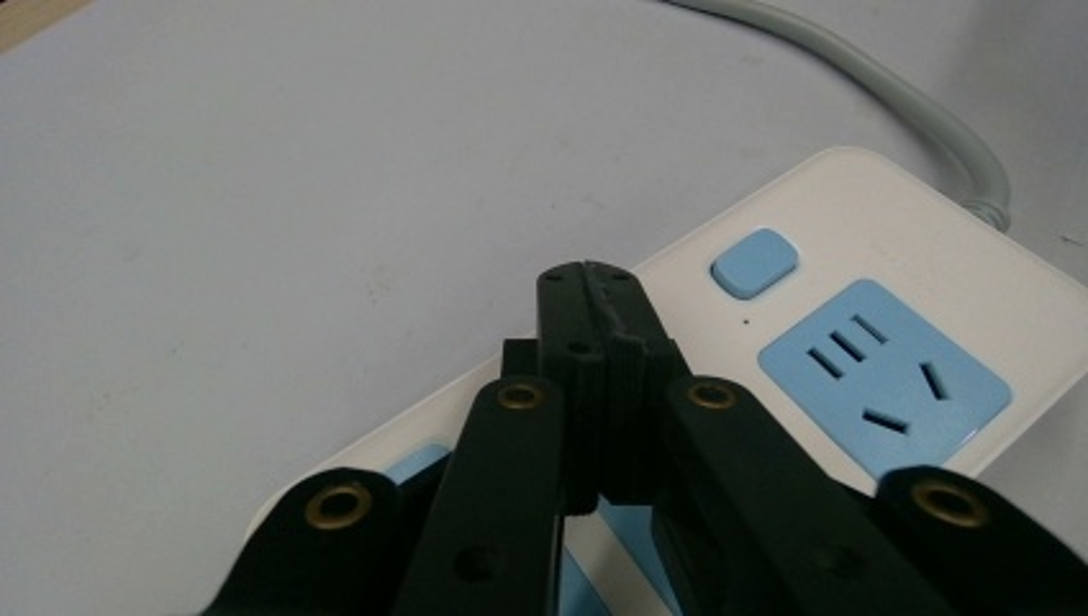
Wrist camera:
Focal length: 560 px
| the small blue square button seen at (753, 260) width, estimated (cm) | 1 |
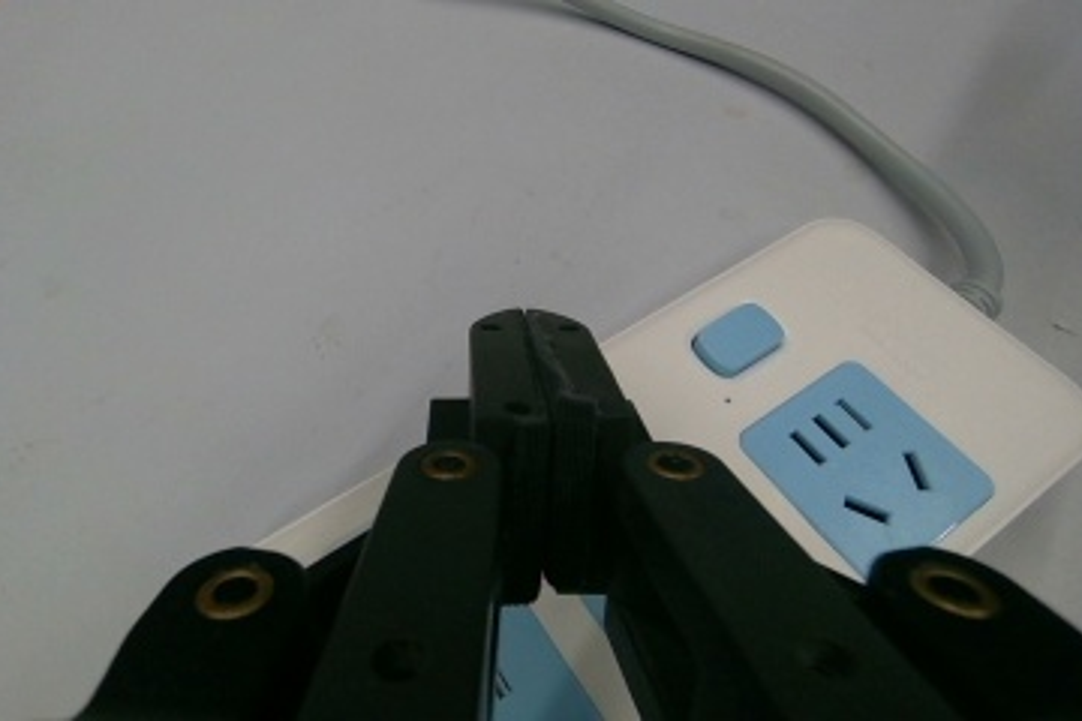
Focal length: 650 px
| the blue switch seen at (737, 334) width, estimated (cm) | 1 |
